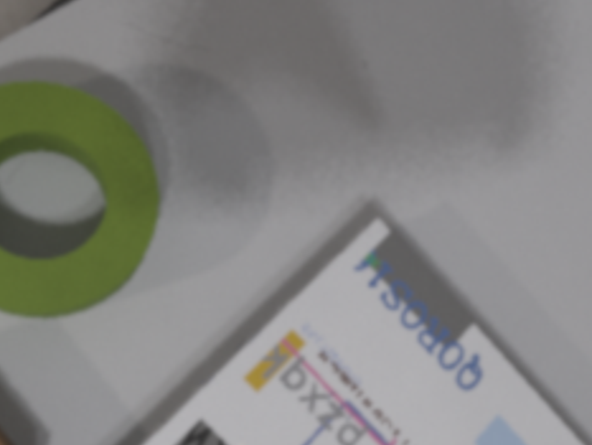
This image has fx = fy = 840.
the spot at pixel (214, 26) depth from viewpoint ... 25 cm
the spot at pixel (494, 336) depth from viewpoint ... 25 cm
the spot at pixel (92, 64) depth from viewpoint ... 24 cm
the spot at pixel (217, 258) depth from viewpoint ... 24 cm
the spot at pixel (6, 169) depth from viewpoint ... 23 cm
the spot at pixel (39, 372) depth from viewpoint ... 22 cm
